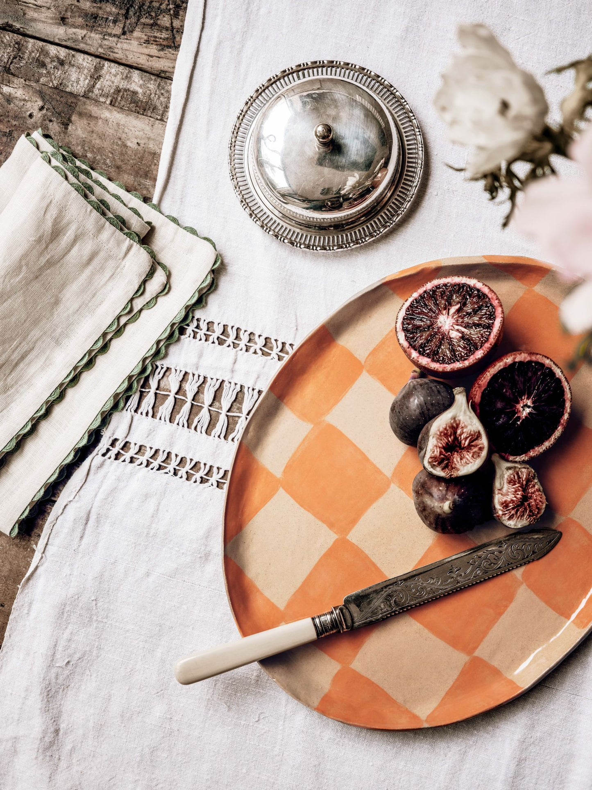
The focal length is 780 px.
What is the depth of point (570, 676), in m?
0.559
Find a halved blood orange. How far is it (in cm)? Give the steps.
Pixel: (522, 404)
Edge pixels: (521, 460), (523, 351)
Apparent size = sqrt((523 - 521)**2 + (460 - 351)**2) = 109 px
Actual size ~ 7.3 cm
Distance = focal length * actual size / apparent size = 780 * 7.3 / 109 = 52.2 cm
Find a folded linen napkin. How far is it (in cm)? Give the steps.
Pixel: (93, 186)
Edge pixels: (30, 134), (147, 232)
Apparent size = sqrt((147 - 30)**2 + (232 - 134)**2) = 153 px
Actual size ~ 11.7 cm
Distance = focal length * actual size / apparent size = 780 * 11.7 / 153 = 59.6 cm
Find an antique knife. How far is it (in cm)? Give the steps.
Pixel: (376, 601)
Edge pixels: (178, 677), (559, 535)
Apparent size = sqrt((559 - 178)**2 + (677 - 535)**2) = 407 px
Actual size ~ 28.6 cm
Distance = focal length * actual size / apparent size = 780 * 28.6 / 407 = 54.8 cm
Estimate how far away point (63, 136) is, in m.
0.628
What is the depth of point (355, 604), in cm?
54.9
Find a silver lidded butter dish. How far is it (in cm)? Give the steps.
Pixel: (325, 155)
Edge pixels: (230, 167), (421, 144)
Apparent size = sqrt((421 - 230)**2 + (167 - 144)**2) = 192 px
Actual size ~ 13.9 cm
Distance = focal length * actual size / apparent size = 780 * 13.9 / 192 = 56.5 cm
